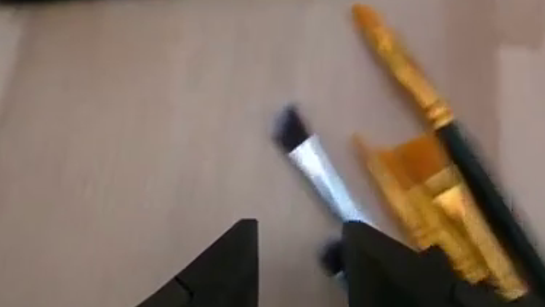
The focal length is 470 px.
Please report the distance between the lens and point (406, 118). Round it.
5 inches.

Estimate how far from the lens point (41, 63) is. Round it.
5 inches.

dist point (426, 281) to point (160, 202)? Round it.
3 inches.

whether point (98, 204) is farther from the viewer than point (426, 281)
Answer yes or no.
Yes.

